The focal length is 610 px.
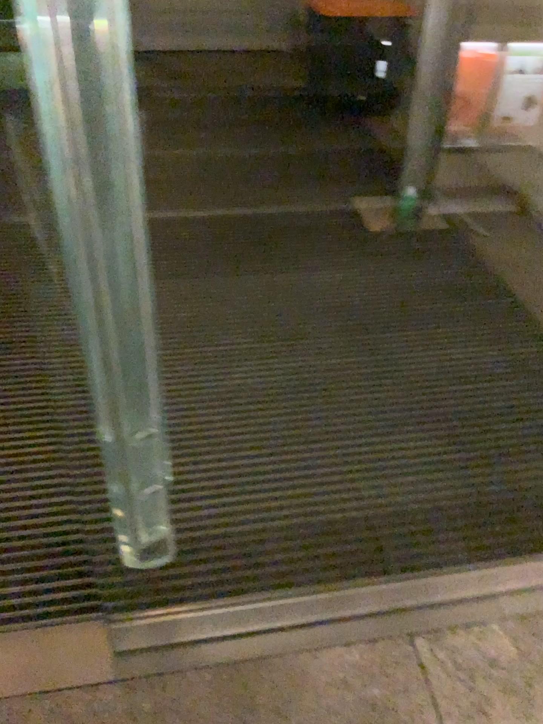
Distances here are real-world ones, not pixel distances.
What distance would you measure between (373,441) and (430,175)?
1614 mm

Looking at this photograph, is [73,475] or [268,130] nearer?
[73,475]

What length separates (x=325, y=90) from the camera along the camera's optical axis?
4.18 meters

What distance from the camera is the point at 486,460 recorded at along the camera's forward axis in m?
1.78

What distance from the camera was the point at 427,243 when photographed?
2859 millimetres

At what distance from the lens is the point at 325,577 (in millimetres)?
1447

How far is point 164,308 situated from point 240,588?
1.22 metres

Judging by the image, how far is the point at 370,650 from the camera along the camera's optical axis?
4.29ft

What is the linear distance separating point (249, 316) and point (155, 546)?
4.45 ft

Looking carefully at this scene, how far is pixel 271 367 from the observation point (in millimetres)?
2080

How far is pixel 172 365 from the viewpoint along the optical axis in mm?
2076

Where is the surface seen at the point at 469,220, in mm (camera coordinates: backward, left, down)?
(-3031, -995, -668)

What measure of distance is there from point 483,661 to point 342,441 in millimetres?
701

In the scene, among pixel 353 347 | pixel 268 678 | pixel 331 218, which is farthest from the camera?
pixel 331 218

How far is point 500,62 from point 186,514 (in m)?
3.19

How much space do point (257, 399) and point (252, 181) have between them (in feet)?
5.89

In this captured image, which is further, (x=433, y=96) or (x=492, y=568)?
(x=433, y=96)

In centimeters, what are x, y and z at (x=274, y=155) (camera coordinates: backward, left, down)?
(-370, -2, -121)

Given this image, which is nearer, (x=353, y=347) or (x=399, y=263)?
(x=353, y=347)

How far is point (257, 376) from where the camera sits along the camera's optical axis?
204cm

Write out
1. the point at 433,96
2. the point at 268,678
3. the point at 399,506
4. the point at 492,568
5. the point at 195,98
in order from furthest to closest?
the point at 195,98, the point at 433,96, the point at 399,506, the point at 492,568, the point at 268,678

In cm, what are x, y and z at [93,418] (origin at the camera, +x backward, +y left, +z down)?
(-182, 53, 19)

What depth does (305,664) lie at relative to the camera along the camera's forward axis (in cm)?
128
